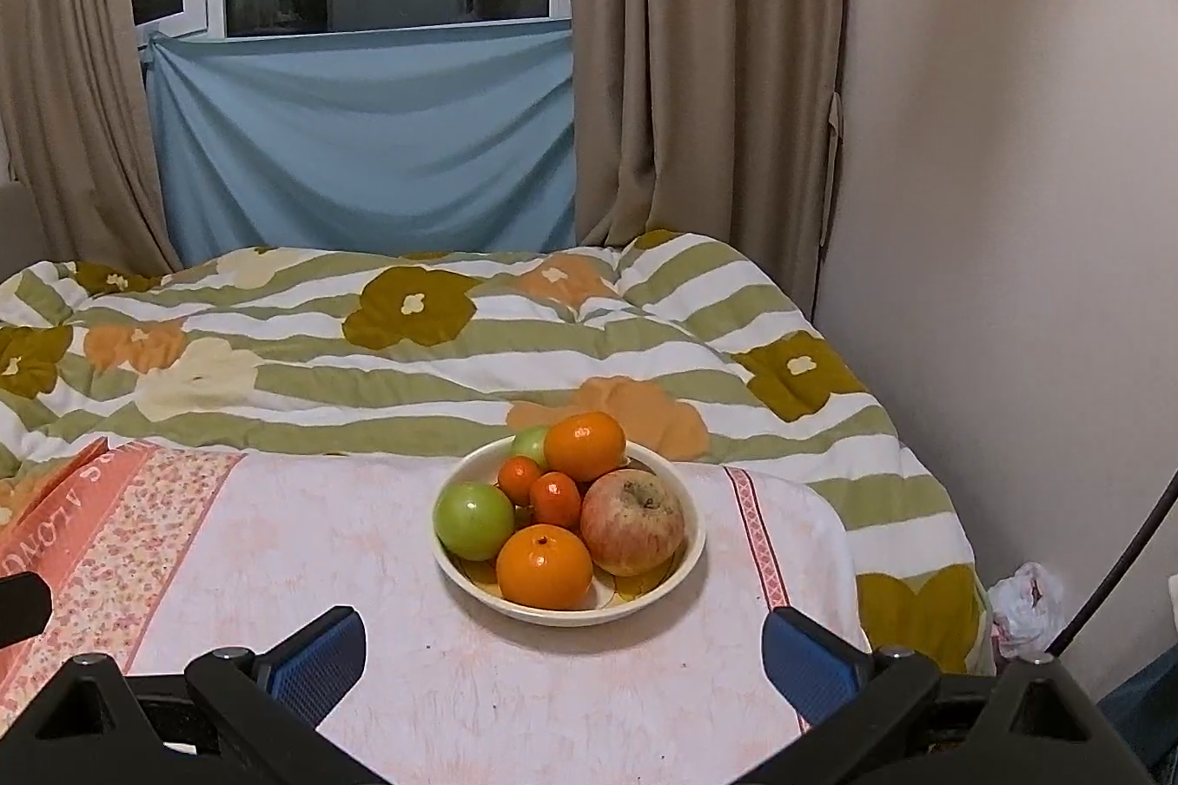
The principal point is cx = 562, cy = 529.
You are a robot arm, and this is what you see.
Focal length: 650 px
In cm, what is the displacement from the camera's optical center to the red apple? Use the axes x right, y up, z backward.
(4.8, -3.6, -41.1)
